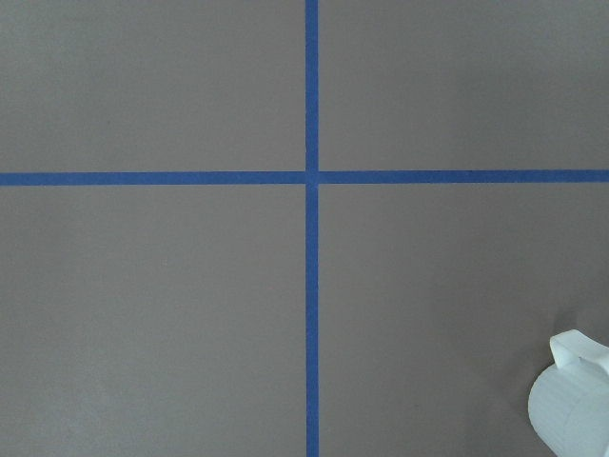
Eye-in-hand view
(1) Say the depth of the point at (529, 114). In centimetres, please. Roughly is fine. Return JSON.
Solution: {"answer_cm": 34}
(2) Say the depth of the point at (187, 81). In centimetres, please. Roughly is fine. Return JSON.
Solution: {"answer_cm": 34}
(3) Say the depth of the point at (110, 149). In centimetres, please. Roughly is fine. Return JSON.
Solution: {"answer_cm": 34}
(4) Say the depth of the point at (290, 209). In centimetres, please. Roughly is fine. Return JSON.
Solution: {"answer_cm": 35}
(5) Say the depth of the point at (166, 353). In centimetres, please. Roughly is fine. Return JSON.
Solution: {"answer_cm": 35}
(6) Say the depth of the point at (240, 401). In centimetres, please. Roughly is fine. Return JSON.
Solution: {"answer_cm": 35}
